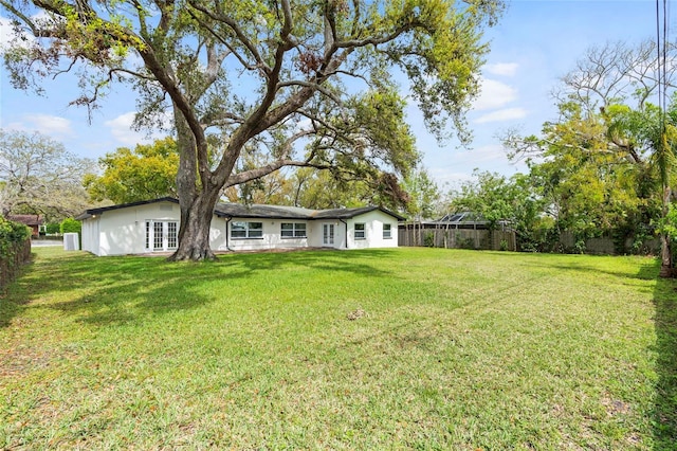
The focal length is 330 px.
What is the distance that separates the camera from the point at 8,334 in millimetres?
4797

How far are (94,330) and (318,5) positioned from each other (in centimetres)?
901

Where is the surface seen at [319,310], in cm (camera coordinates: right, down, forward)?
(-34, 158, 610)

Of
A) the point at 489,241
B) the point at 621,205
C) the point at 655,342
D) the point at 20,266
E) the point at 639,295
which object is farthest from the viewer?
the point at 489,241

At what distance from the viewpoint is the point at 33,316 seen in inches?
226

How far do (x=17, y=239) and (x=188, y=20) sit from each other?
29.7ft

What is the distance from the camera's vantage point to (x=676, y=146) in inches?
460

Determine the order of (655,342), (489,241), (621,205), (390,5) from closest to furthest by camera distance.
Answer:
1. (655,342)
2. (390,5)
3. (621,205)
4. (489,241)

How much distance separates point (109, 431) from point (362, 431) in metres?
1.99

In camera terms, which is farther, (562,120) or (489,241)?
(489,241)

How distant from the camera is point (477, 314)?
584cm

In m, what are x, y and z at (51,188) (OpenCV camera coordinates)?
(-22.32, -2.84, 25.48)

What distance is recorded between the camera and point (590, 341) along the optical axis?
14.8 feet

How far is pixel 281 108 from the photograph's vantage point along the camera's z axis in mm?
12641

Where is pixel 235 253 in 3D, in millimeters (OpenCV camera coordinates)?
(-5795, 1575, 18422)

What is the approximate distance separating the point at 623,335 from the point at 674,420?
2.52m

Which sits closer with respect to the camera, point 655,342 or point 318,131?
point 655,342

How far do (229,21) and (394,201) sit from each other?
10.4 metres

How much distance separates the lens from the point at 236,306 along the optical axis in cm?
643

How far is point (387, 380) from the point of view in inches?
134

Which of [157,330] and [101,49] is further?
[101,49]

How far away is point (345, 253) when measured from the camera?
18.6 metres

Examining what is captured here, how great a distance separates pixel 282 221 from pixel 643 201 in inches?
796
